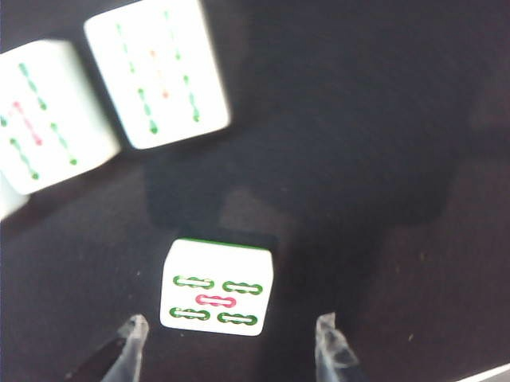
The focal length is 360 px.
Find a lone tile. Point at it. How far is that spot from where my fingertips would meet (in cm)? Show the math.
Where the fingertips would meet: at (226, 336), depth ≈ 9.5 cm
Lone tile: at (217, 286), depth ≈ 14.8 cm
Ahead = object depth - fingertip depth = 14.8 - 9.5 = 5.3 cm
Right of the fingertips ≈ -0.9 cm
Down from the fingertips ≈ 0.1 cm
Straight-line distance = √(ahead² + right² + down²) = √(5.3² + (-0.9)² + 0.1²) = 5.4 cm
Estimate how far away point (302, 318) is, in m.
0.182
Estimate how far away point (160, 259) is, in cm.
16.8
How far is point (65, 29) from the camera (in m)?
0.134
